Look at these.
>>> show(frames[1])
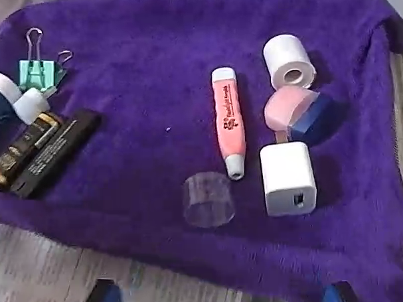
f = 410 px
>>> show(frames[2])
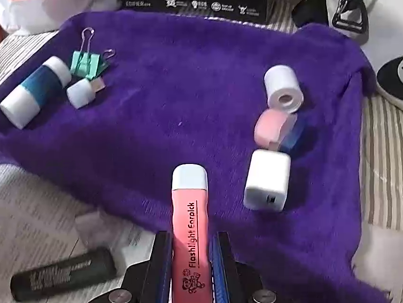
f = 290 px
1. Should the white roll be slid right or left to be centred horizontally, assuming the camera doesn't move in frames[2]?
left
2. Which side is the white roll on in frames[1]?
right
